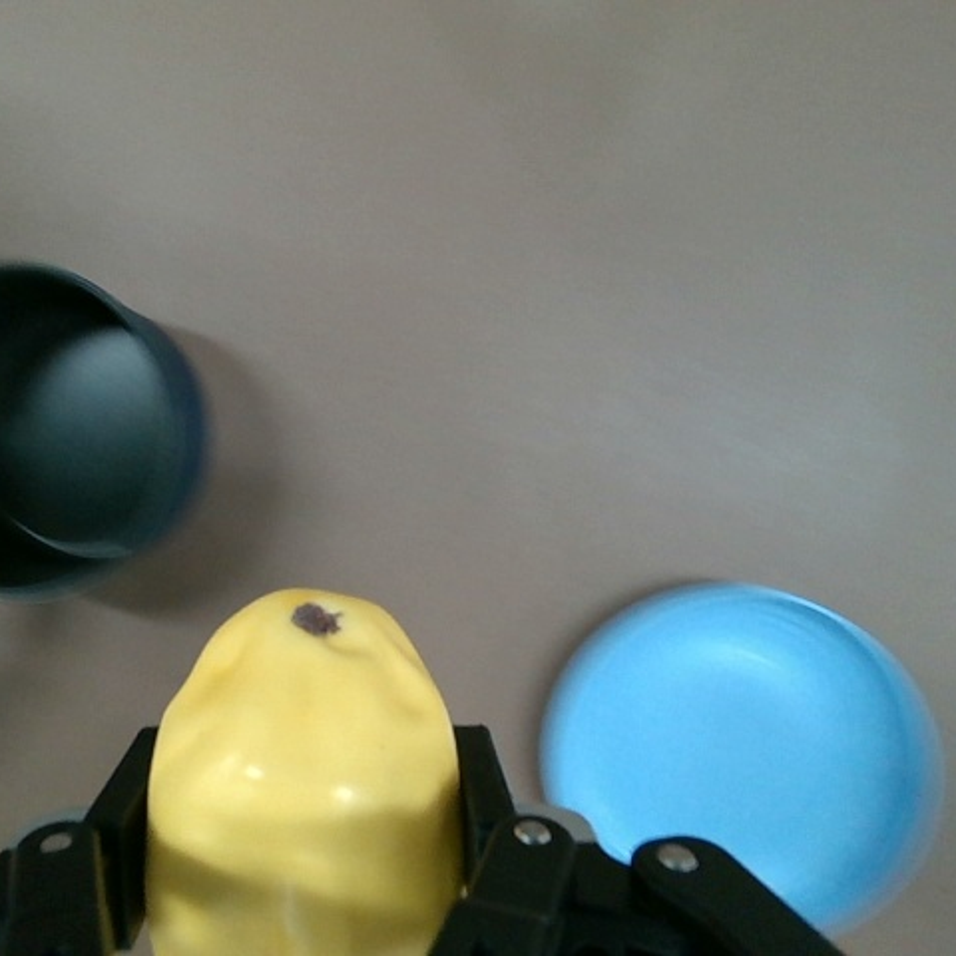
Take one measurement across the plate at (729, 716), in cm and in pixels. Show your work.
Real span ≈ 21.8 cm
Opposite edges: (560, 677), (939, 807)
Span in pixels = √((939 - 560)² + (807 - 677)²) = 401 px
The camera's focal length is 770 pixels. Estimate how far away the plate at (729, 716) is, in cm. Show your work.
Depth = focal length · real span / span in pixels = 770 · 21.8 / 401 = 41.9 cm
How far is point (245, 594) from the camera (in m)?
0.459
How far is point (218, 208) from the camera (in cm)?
44.9
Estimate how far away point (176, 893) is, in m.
0.122
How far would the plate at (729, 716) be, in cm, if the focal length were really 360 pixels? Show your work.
Depth = focal length · real span / span in pixels = 360 · 21.8 / 401 = 19.6 cm
